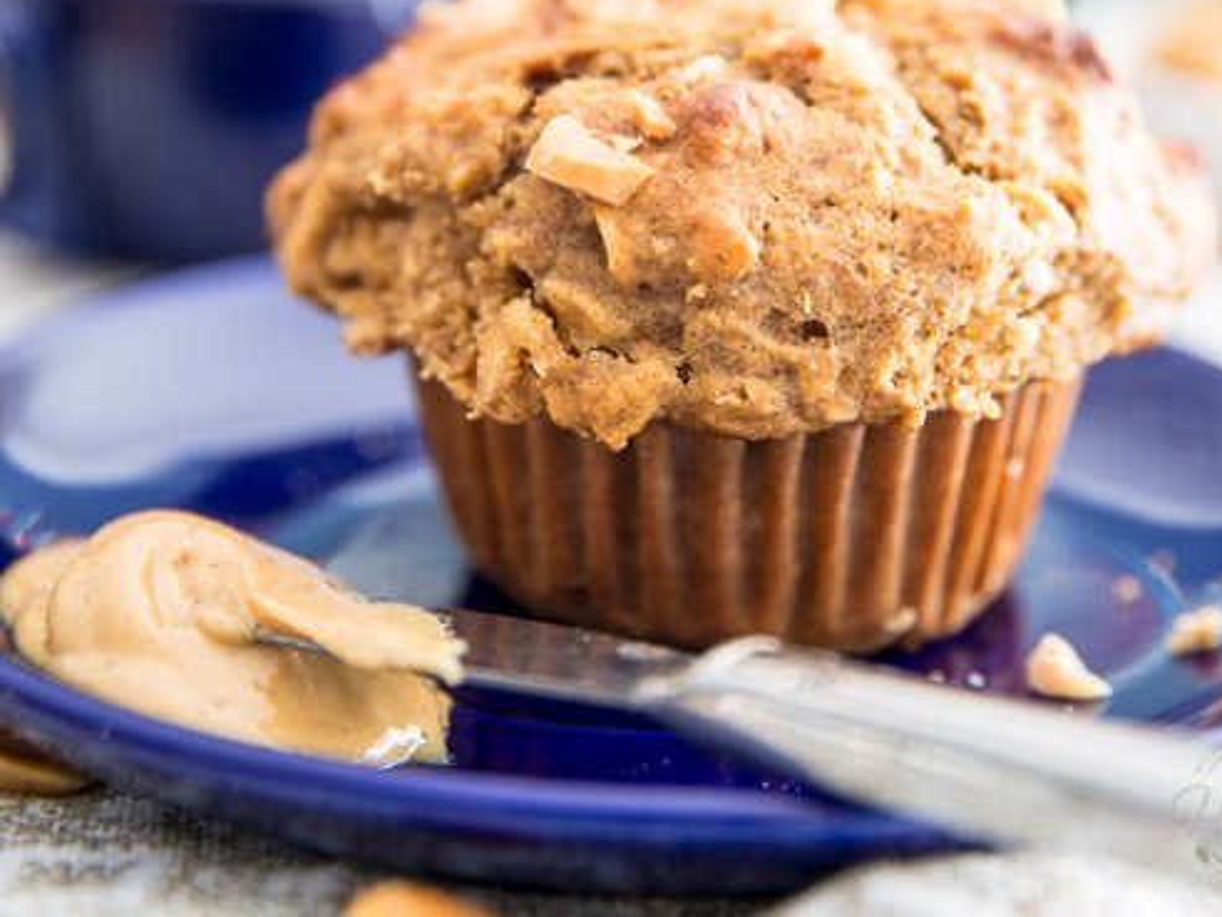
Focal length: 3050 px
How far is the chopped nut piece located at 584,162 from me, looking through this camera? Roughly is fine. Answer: The depth is 260 mm.
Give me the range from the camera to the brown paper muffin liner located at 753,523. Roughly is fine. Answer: 276 mm from the camera.
